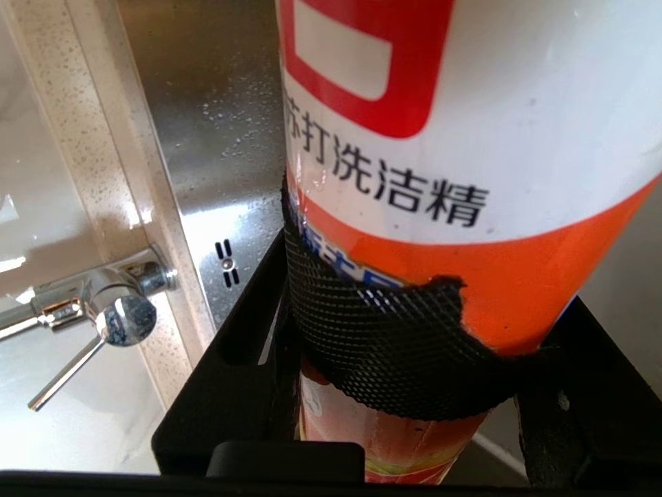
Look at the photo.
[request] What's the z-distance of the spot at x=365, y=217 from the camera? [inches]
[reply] approx. 2.5 in
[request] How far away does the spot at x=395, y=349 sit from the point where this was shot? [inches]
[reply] approx. 3.1 in
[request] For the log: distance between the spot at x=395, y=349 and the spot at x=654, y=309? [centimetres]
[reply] approx. 31.4 cm
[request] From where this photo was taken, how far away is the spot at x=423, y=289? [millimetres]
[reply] approx. 68 mm
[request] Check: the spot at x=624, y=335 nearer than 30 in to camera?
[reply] yes
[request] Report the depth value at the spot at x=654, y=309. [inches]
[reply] approx. 11.8 in
